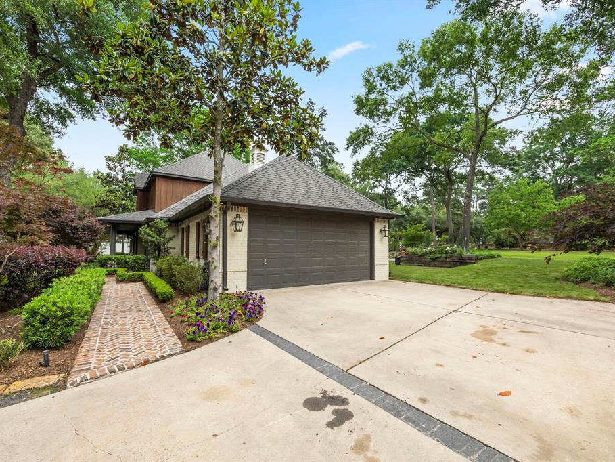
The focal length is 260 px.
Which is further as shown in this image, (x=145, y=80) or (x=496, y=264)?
(x=496, y=264)

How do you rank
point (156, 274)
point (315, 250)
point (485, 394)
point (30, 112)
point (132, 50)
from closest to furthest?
point (485, 394) → point (132, 50) → point (315, 250) → point (156, 274) → point (30, 112)

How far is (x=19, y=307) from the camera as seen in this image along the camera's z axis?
19.8ft

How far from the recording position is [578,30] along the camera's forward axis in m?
10.9

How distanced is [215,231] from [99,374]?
3047 mm

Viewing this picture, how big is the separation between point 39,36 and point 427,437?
18.9 m

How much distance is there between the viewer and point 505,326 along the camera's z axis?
4.68m

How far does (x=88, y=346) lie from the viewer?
4.08 m

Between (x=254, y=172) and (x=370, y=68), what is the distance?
991cm

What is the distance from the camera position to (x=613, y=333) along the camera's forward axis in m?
4.22

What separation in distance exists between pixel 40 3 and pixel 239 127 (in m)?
10.8

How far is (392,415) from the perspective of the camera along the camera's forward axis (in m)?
2.33

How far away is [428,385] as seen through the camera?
2.80m

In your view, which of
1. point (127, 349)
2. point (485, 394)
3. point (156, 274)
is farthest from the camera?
point (156, 274)

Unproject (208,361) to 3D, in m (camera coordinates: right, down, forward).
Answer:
(-1.30, 1.73, 3.51)

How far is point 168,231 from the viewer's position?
529 inches

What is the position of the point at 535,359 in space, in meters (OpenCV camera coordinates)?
(2.93, 1.65, 3.34)

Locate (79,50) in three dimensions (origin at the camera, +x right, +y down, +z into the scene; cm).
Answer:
(-1004, -795, 1177)

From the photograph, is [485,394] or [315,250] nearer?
[485,394]

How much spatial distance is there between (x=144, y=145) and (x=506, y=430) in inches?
1228

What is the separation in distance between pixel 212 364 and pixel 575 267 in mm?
11584

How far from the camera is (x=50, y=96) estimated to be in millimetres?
14076

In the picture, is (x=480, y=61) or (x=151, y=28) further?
(x=480, y=61)
